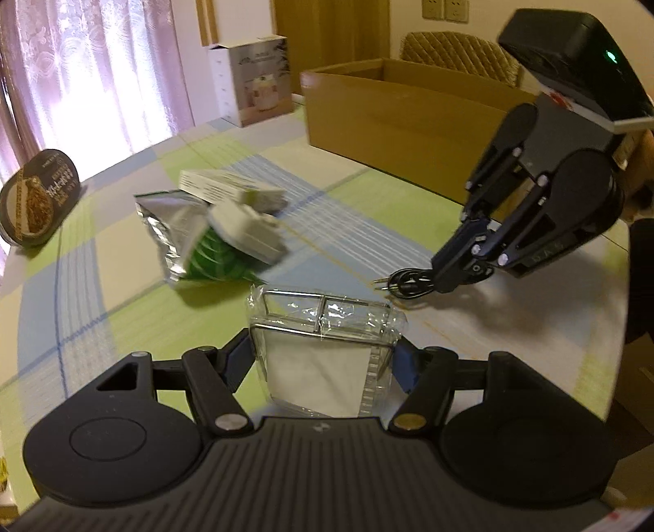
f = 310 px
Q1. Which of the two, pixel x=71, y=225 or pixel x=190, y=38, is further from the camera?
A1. Pixel x=190, y=38

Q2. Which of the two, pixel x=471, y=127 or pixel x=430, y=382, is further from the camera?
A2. Pixel x=471, y=127

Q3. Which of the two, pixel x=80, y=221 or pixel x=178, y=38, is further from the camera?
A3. Pixel x=178, y=38

